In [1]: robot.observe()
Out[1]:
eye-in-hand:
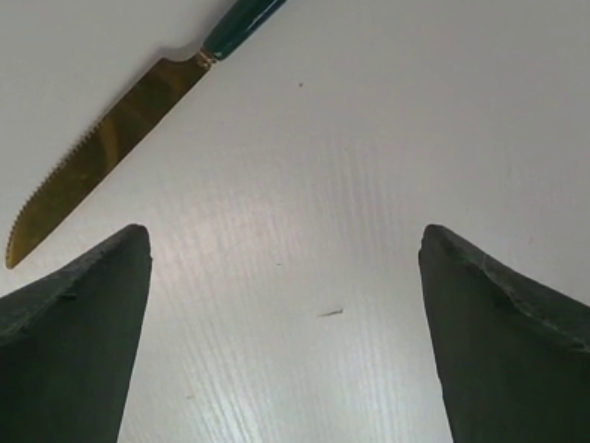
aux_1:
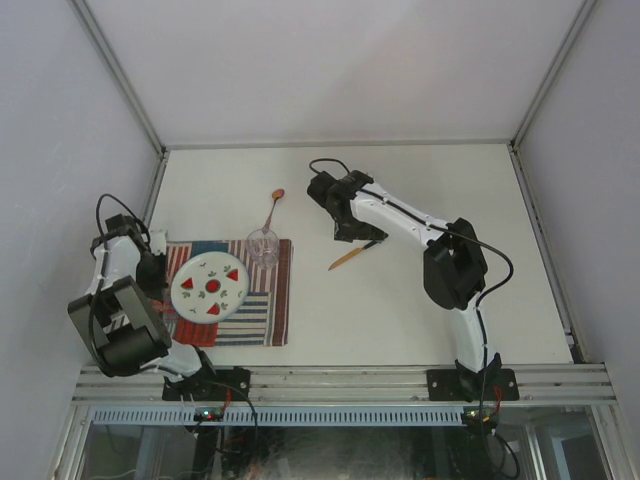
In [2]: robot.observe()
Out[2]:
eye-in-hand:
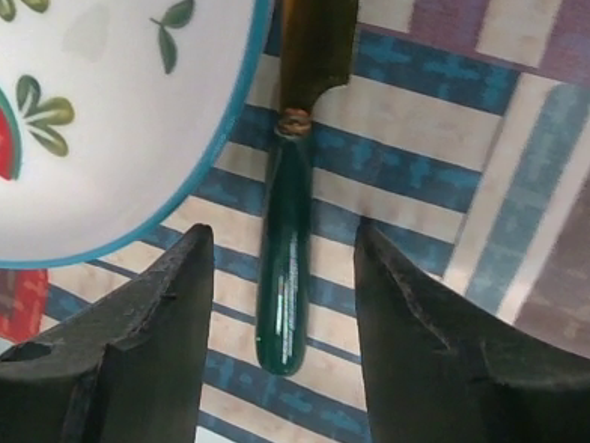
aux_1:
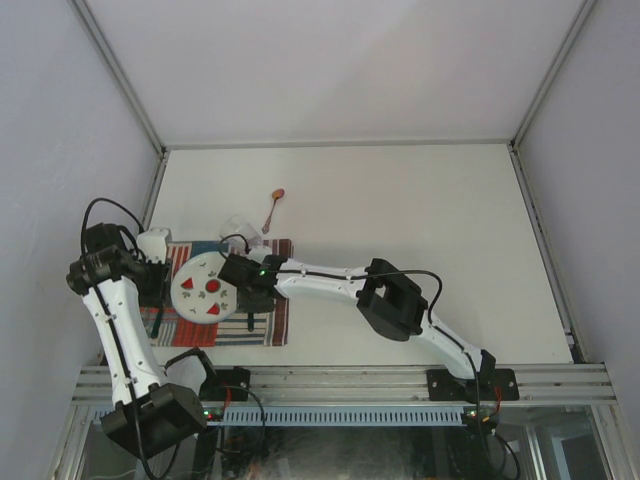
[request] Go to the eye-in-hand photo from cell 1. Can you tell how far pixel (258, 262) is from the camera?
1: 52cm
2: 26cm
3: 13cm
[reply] 2
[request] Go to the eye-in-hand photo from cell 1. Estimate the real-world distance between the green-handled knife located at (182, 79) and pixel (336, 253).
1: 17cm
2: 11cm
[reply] 2
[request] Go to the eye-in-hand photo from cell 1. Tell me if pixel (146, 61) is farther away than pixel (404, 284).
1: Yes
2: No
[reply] 2
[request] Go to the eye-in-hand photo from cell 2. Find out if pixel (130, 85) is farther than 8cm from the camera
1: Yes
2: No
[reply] 1
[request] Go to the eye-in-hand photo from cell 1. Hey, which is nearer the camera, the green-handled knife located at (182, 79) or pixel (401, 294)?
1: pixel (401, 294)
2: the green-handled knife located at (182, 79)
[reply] 2
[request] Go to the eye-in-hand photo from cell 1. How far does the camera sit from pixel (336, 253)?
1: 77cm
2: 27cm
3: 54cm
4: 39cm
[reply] 2
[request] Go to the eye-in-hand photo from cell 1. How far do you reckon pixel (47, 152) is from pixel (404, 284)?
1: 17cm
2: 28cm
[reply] 1
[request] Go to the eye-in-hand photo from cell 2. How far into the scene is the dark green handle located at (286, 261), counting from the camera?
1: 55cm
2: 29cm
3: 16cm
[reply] 3
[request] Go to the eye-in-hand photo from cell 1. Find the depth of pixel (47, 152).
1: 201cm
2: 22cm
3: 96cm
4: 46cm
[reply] 2
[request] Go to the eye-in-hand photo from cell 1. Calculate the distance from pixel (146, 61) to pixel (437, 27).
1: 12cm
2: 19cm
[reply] 1
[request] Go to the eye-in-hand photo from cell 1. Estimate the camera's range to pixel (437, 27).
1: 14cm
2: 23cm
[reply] 2
